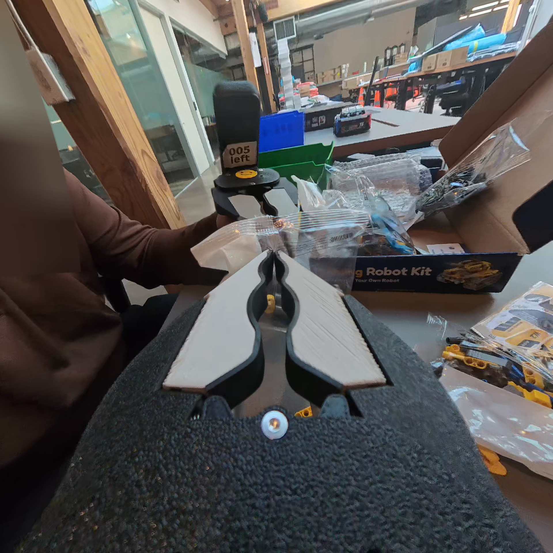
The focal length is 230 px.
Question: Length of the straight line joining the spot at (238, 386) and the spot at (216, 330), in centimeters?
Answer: About 2.1 centimeters apart.

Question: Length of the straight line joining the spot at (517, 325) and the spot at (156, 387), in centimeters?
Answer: About 34.2 centimeters apart.

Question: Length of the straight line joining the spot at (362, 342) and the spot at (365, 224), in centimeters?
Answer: About 10.5 centimeters apart.

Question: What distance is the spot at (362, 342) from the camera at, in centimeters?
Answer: The camera is 7.7 centimeters from the spot at (362, 342).

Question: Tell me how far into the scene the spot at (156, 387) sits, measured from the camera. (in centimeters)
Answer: Around 6.3 centimeters.

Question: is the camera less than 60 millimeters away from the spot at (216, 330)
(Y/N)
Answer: N

